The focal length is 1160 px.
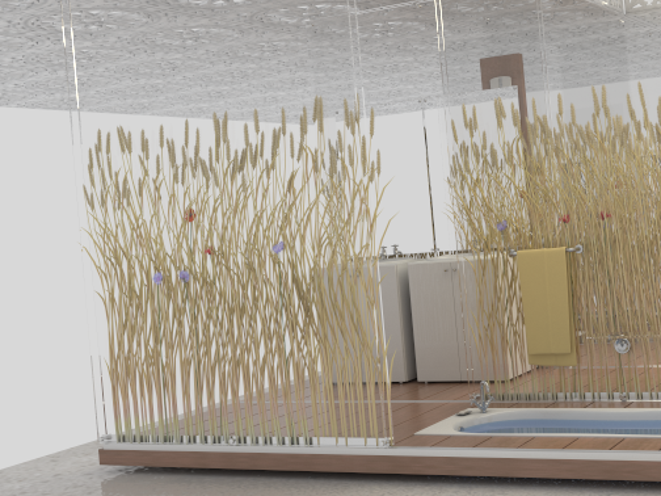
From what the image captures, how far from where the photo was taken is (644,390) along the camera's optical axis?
621 cm

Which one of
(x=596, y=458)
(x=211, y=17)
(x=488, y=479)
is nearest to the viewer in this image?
(x=596, y=458)

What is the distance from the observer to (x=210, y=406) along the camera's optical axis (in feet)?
20.1

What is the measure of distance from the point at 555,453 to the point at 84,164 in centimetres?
300

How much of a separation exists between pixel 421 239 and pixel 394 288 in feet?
2.03

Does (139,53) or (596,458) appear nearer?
(596,458)

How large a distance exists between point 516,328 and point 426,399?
2.57ft

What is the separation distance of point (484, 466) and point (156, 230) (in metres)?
2.14

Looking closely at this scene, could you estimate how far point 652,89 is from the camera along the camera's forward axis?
6.08m

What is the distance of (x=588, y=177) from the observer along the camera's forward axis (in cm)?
629

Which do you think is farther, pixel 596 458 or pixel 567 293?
pixel 567 293

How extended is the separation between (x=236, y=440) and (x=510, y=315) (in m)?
1.71

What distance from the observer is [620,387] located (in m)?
6.28

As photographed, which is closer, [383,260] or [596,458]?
[596,458]

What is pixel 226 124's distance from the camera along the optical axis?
5.95 meters

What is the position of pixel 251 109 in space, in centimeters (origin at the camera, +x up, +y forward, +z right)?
(70, 587, -40)

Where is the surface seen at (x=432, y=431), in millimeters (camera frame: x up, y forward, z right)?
(-929, 5925, 518)

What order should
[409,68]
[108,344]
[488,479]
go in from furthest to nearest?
[409,68] → [108,344] → [488,479]

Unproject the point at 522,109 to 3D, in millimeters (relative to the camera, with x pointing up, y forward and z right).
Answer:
(775, 6455, 1076)

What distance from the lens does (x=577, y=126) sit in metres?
6.30

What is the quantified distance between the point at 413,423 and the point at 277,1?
2.32 m

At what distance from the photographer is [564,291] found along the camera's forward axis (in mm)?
6312

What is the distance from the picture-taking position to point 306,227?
5.75m
